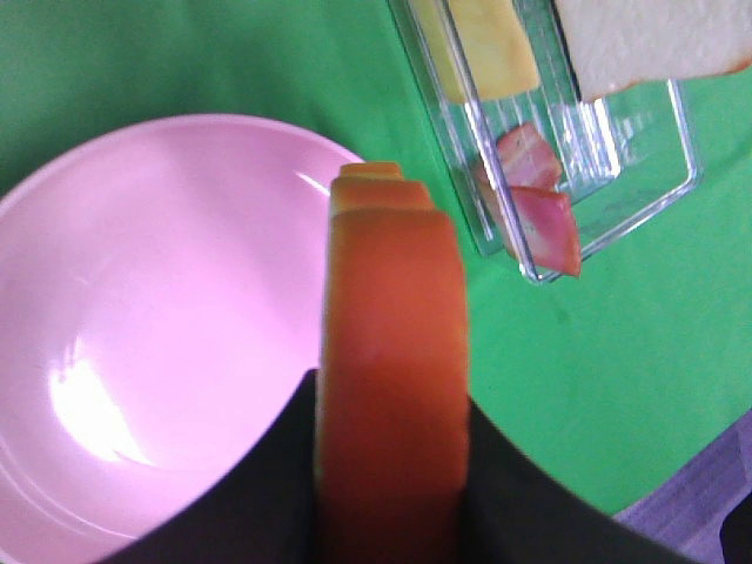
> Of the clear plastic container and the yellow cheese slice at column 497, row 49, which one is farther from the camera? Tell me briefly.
the clear plastic container
